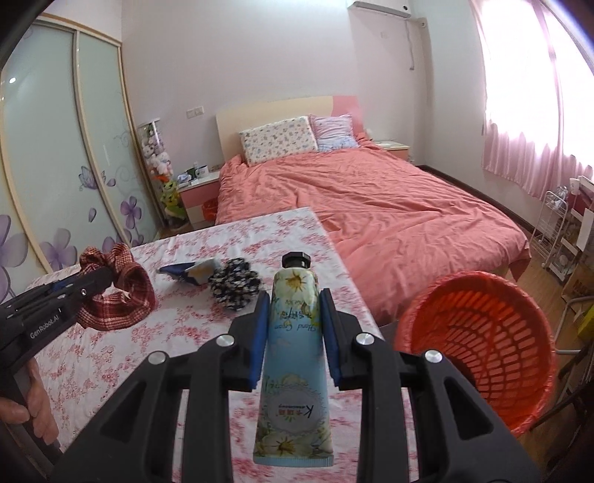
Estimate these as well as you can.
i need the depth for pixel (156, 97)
1.6 m.

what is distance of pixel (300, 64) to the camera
1.8 m.

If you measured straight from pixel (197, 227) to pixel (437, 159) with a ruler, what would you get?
3.0 m.

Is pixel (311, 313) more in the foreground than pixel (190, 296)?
Yes.

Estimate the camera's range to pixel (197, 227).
2.1 m.

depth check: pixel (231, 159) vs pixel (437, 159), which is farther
Pixel (437, 159).

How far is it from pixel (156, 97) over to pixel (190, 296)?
2.4 m.

